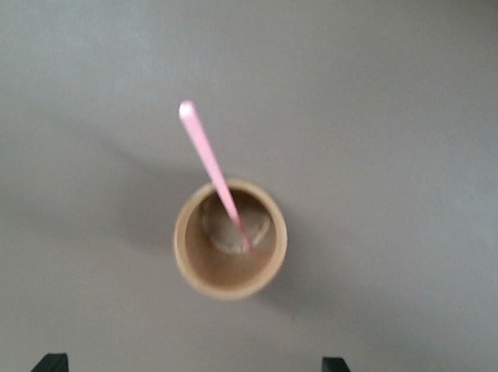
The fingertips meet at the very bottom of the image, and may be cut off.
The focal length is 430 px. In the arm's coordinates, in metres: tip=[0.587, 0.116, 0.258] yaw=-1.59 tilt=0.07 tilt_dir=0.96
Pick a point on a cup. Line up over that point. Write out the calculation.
Cup: pixel (216, 264)
Spot straight below the gripper: (229, 251)
Gap right in the picture: about -0.009 m
Gap up in the picture: about -0.004 m
Picture right, in the arm's axes = (cos(yaw), sin(yaw)) = (cos(-1.59), sin(-1.59)) = (-0.019, -1.000)
Picture up, in the arm's axes = (-sin(yaw), cos(yaw)) = (1.000, -0.019)
Move = gap right * picture right + gap up * picture up = -0.009 * (-0.019, -1.000) + (-0.004) * (1.000, -0.019) = (-0.004, 0.009) m
New position = tip + move = (0.587, 0.116) + (-0.004, 0.009) = (0.583, 0.125) m
Distance to move = sqrt((-0.004)^2 + 0.009^2) = 0.010 m
Lined up before the move (within 0.02 m)? 0.010 < 0.02, so yes
